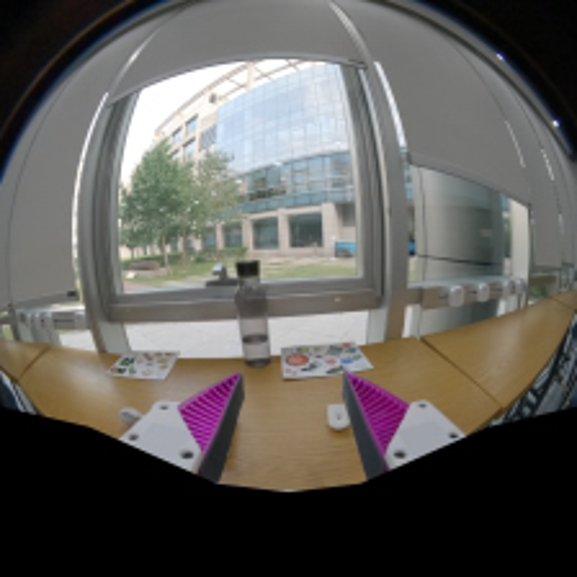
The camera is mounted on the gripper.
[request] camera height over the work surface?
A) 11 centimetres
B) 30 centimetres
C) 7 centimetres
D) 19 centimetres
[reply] B
